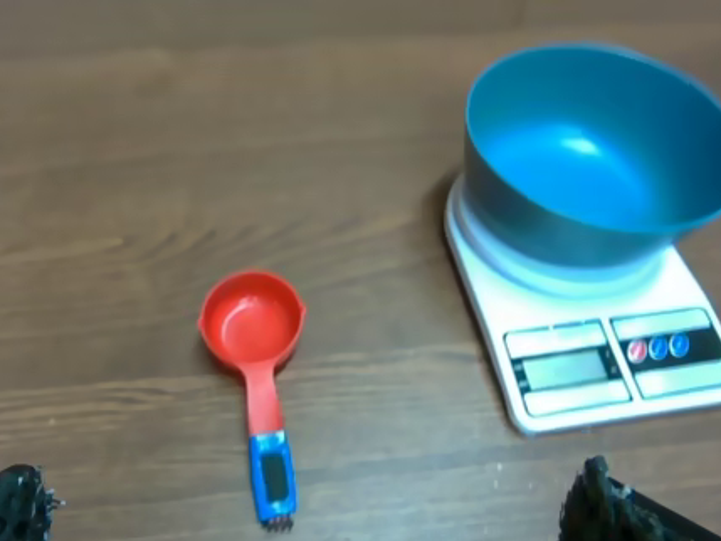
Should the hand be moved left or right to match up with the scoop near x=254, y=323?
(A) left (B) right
A
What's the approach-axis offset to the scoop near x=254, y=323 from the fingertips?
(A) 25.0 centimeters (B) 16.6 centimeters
A
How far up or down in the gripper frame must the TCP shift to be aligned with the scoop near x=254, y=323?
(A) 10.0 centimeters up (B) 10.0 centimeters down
B
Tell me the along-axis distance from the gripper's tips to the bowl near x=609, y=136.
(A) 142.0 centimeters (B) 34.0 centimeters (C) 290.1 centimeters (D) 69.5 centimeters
B
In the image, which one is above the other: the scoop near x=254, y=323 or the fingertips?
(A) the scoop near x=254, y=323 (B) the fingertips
A
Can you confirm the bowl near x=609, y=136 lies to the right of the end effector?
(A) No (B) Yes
B
